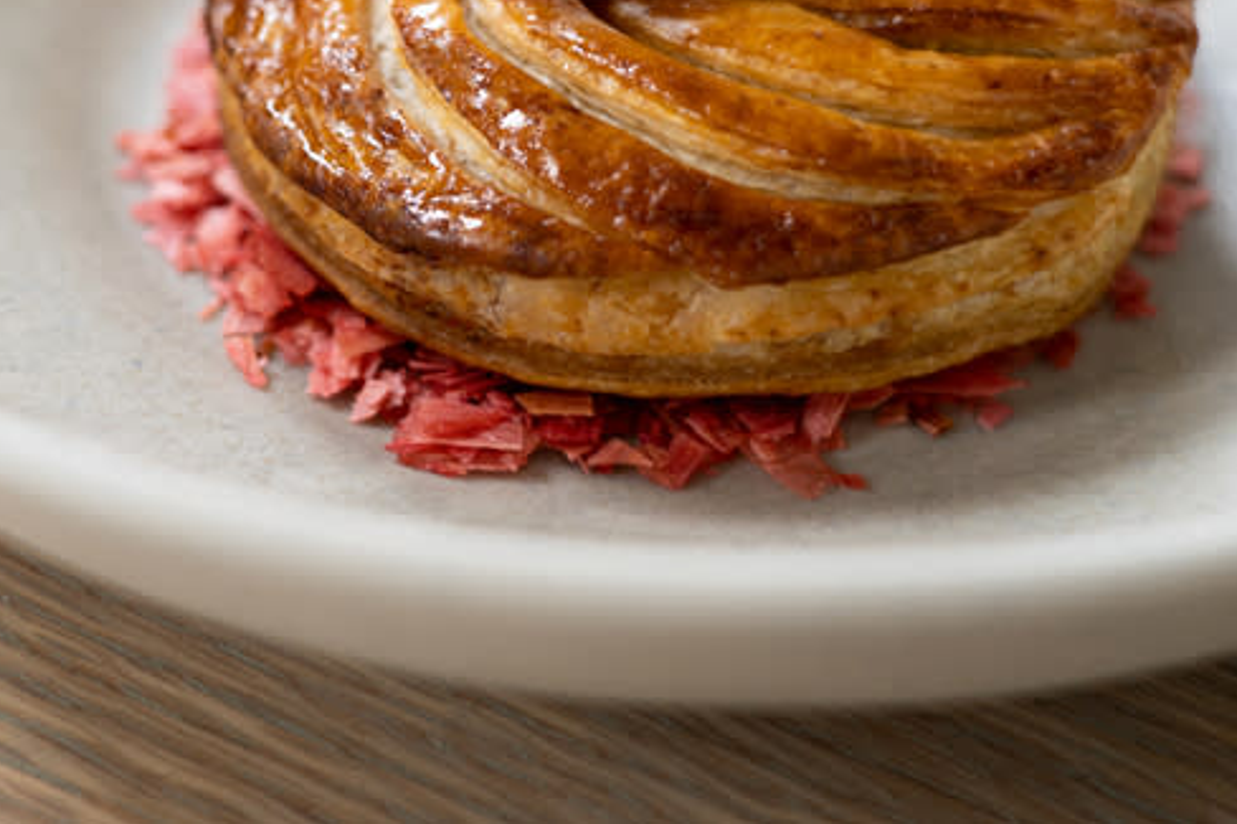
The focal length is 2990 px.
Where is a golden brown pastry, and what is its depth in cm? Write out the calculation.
Pixel: (700, 115)
Edges: (221, 84), (1164, 145)
Size in the image = √((1164 - 221)² + (145 - 84)²) = 945 px
Actual size ≈ 8.8 cm
Distance = focal length × actual size / size in the image = 2990 × 8.8 / 945 = 27.8 cm
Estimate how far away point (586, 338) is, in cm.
27.6
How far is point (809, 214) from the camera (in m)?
0.270
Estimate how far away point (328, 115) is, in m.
0.287
